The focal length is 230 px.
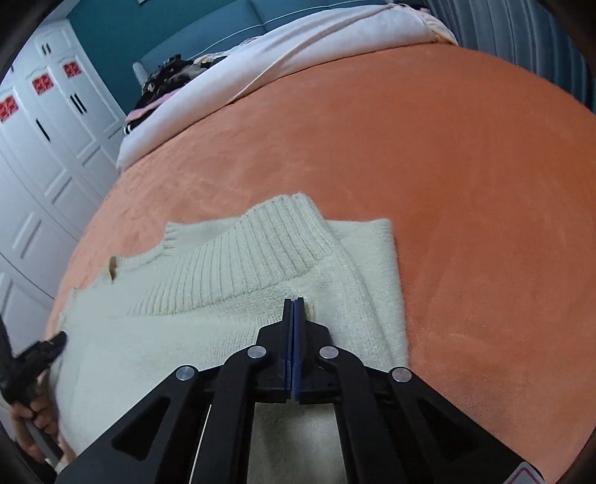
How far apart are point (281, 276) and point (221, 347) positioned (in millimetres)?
58

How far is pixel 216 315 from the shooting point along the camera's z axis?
0.143 m

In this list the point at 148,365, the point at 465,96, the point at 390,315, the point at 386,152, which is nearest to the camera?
the point at 390,315

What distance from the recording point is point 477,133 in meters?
0.171

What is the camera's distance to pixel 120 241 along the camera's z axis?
1.052ft

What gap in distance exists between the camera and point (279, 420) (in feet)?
0.294

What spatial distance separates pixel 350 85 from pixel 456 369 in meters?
0.484

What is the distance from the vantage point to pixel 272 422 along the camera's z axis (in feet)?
0.294

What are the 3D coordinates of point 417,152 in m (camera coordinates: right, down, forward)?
(0.108, -0.091, 0.181)

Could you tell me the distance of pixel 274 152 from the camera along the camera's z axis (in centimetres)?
27.0

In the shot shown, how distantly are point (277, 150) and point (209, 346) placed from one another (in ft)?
0.774

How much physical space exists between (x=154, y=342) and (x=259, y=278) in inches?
4.11

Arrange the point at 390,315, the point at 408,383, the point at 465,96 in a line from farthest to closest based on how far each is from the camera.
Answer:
1. the point at 465,96
2. the point at 390,315
3. the point at 408,383

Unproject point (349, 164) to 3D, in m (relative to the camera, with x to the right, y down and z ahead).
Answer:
(0.046, -0.081, 0.202)

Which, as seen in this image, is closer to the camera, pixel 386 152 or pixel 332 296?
pixel 332 296

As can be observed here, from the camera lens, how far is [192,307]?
15.3cm

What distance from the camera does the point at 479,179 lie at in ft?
0.458

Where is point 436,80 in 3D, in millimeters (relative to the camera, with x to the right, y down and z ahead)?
(258, -326, 292)

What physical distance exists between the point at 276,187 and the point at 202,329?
146mm

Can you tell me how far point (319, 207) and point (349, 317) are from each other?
0.320ft

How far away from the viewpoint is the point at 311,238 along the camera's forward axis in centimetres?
15.0

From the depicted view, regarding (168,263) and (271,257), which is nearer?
(271,257)

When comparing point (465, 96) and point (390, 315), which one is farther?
point (465, 96)
